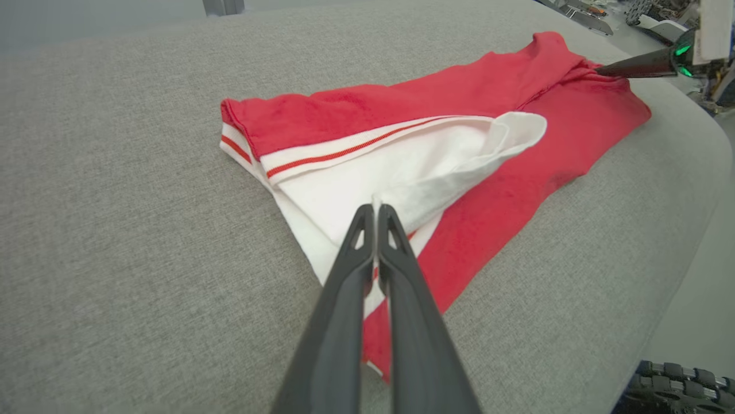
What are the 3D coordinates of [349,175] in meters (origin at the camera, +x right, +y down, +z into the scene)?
(-0.010, -0.014, 0.171)

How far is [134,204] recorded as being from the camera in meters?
0.15

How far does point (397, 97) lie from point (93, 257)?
20.6 centimetres

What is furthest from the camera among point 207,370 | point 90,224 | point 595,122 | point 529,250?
point 595,122

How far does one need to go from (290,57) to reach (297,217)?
17.6 centimetres

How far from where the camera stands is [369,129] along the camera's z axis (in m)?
0.19

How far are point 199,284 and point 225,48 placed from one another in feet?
0.72

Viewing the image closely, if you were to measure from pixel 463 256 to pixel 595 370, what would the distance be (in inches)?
4.50

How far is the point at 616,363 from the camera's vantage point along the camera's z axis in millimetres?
176

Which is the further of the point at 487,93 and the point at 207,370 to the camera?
the point at 487,93

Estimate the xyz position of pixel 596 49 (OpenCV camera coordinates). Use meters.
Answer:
(0.370, -0.239, 0.435)

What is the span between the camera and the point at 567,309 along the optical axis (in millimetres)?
179

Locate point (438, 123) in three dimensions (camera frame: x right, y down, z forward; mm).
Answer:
(49, -52, 194)

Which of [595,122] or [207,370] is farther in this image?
[595,122]

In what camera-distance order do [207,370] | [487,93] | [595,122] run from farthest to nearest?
[595,122] > [487,93] > [207,370]

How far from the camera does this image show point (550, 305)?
0.18 meters

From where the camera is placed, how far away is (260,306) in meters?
0.14

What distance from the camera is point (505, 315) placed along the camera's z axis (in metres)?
0.17

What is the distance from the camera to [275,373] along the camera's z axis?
127mm

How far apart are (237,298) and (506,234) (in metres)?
0.16

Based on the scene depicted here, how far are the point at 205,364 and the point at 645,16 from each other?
285.1cm

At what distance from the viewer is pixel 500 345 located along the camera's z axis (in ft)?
0.51

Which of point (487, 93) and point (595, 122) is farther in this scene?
point (595, 122)
